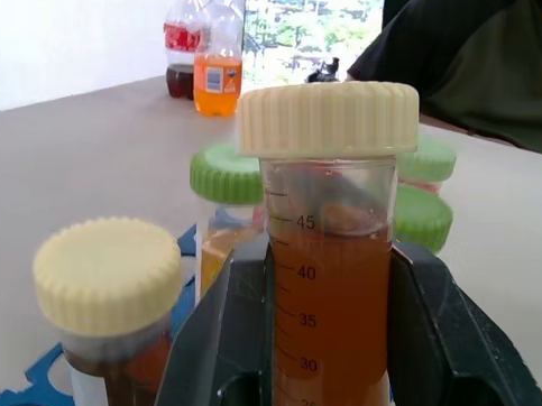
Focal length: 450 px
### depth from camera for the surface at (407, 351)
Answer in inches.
2.9 inches

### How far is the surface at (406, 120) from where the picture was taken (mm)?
77 millimeters

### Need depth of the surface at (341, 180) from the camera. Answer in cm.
7.6 centimeters

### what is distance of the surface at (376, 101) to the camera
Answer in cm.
7.3 centimeters

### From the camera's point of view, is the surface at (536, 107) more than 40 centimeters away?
Yes

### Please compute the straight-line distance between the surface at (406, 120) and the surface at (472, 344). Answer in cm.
3.9 centimeters

